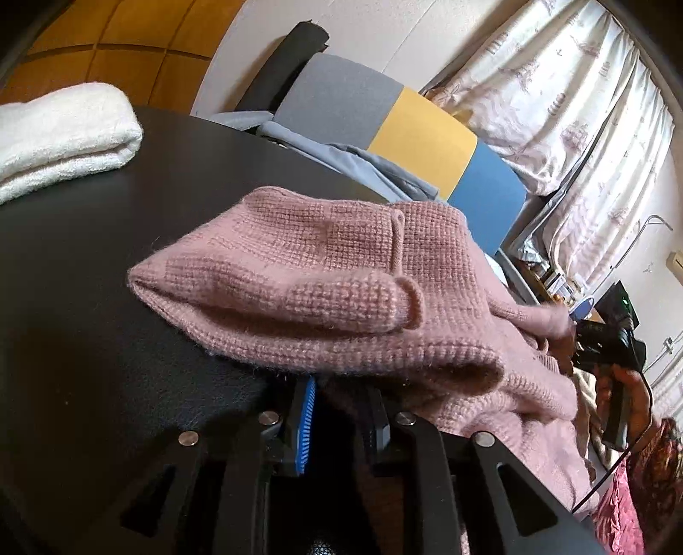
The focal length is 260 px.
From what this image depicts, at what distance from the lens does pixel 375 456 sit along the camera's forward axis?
6.4 cm

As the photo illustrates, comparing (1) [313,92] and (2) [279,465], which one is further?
(1) [313,92]

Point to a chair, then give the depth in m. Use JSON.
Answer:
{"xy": [376, 111], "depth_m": 0.801}

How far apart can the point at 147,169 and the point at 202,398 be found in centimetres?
23.0

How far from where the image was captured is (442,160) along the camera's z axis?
0.88 meters

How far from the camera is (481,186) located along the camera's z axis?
932mm

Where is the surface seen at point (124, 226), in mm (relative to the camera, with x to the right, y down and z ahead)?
(-143, -48, 131)

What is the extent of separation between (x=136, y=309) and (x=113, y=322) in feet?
0.05

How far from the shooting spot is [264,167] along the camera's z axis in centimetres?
30.8

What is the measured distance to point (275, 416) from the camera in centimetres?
7.6

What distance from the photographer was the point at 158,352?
0.321 ft

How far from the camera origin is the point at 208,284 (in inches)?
4.45

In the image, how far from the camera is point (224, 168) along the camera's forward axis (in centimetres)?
25.5

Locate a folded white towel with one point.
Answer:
(60, 132)

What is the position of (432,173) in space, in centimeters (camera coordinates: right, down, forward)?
(37.6, -48.8, 90.3)

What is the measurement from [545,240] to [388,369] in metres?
1.65

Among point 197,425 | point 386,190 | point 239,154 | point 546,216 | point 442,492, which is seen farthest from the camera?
point 546,216

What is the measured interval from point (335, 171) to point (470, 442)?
47.5 cm

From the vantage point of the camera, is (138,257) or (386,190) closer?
(138,257)
